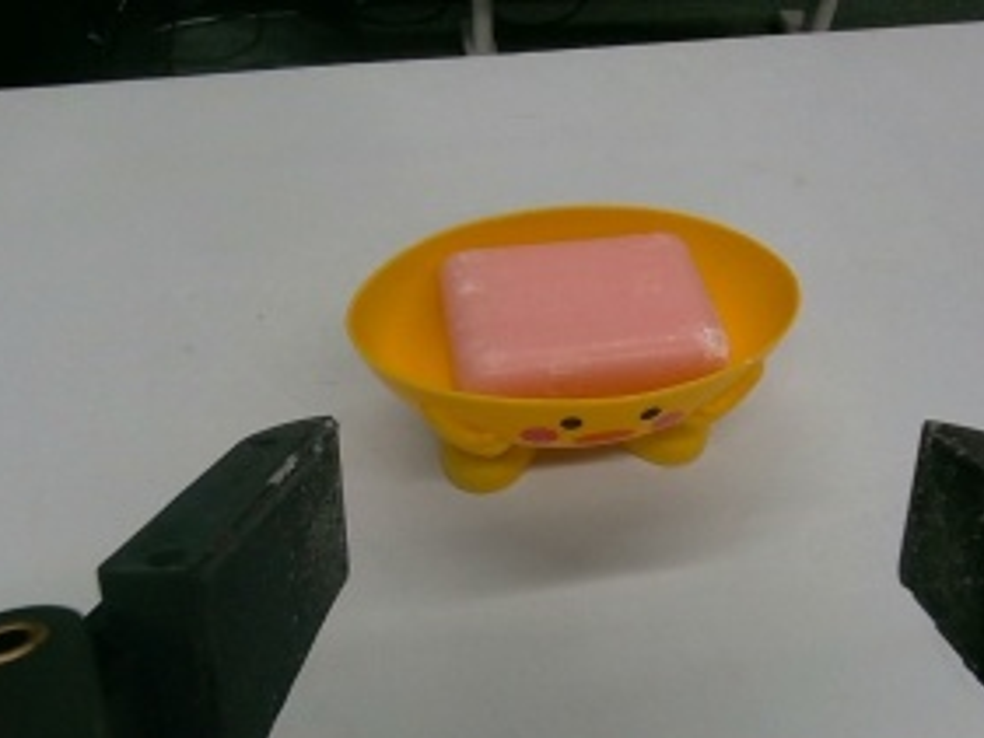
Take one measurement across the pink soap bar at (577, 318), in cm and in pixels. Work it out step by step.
Real size: about 7.3 cm
Endpoints: (450, 330), (711, 307)
Size in the image = sqrt((711 - 450)^2 + (330 - 307)^2) = 262 px
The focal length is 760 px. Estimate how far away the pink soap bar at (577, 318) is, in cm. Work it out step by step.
Distance from the camera = focal length * real size / size in the image = 760 * 7.3 / 262 = 21.2 cm
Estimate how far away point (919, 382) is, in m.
0.276
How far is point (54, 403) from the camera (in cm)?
25.1
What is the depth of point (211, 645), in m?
0.066
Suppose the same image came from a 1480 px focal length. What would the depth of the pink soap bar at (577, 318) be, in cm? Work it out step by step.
Distance from the camera = focal length * real size / size in the image = 1480 * 7.3 / 262 = 41.2 cm
